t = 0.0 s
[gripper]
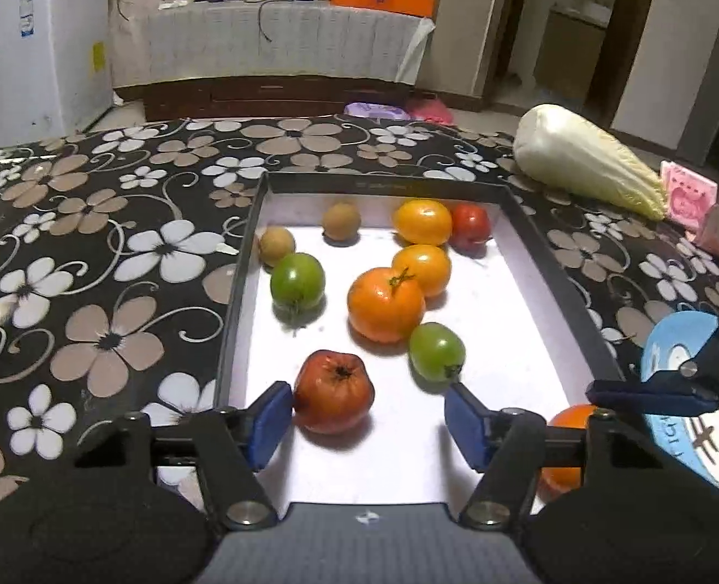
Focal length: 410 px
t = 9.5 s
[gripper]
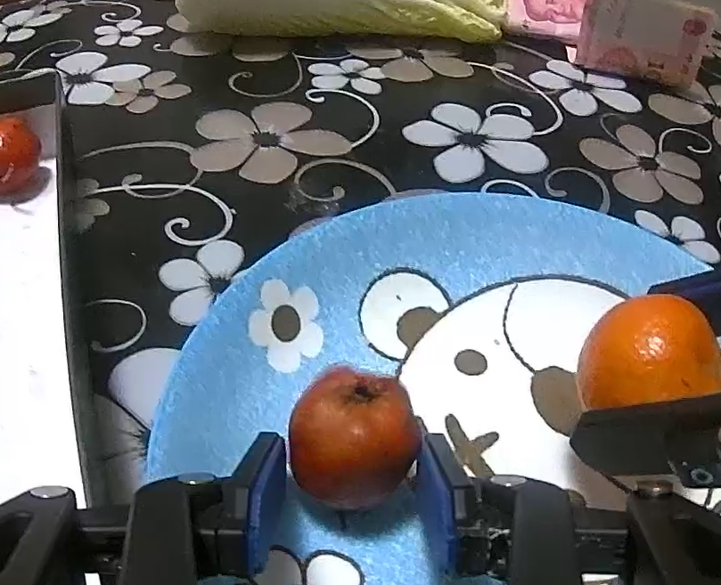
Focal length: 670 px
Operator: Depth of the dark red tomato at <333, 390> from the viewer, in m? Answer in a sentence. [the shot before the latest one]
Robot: The camera is 0.154 metres from the dark red tomato at <333, 390>.
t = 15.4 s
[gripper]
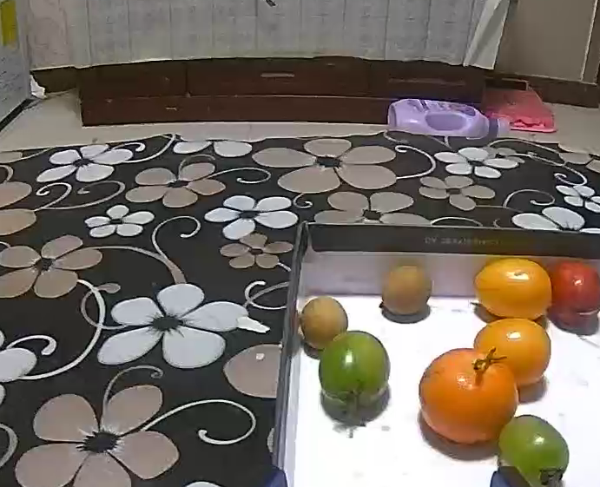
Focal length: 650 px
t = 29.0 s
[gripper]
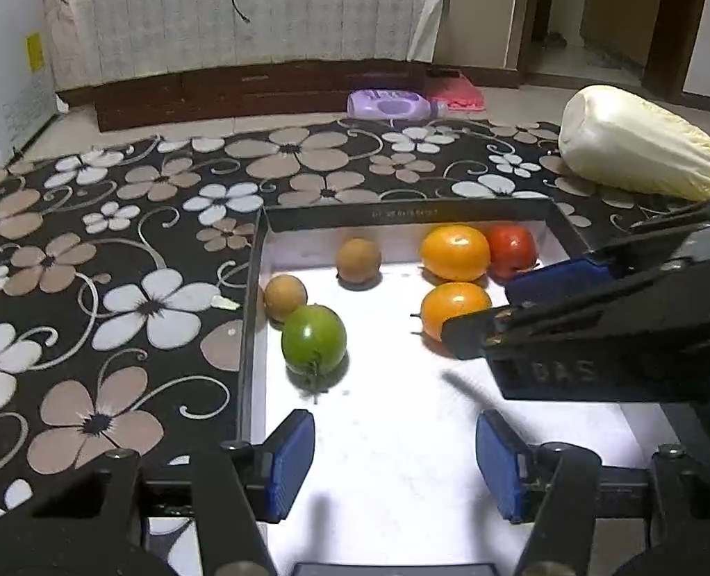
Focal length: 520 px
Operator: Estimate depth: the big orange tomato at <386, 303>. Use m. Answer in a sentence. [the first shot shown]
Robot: The big orange tomato at <386, 303> sits about 0.195 metres away.
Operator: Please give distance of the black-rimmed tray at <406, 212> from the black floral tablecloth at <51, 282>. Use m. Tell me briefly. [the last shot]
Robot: approx 0.230 metres
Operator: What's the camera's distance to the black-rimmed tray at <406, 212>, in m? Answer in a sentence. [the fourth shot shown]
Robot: It's roughly 0.293 metres from the lens.
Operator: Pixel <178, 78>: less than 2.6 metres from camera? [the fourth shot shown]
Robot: yes
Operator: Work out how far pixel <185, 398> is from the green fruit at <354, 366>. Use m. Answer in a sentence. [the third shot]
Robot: That's roughly 0.078 metres.
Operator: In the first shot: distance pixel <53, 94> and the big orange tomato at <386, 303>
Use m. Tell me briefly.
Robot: Roughly 1.729 metres.
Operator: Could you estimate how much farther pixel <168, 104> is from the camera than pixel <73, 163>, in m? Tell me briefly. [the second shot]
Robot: Roughly 0.051 metres farther from the camera.
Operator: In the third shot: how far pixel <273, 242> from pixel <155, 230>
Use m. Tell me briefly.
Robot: About 0.077 metres, straight-line.
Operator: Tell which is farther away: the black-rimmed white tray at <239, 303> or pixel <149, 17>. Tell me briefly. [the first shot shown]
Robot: Pixel <149, 17>, by depth.
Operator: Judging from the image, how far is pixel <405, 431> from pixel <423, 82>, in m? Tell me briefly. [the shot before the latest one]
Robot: Around 1.614 metres, point to point.
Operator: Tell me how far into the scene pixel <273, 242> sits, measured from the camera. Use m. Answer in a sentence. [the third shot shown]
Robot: Pixel <273, 242> sits about 0.393 metres away.
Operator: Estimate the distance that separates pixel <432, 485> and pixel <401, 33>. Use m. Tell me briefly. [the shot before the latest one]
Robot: 1.613 metres or so.
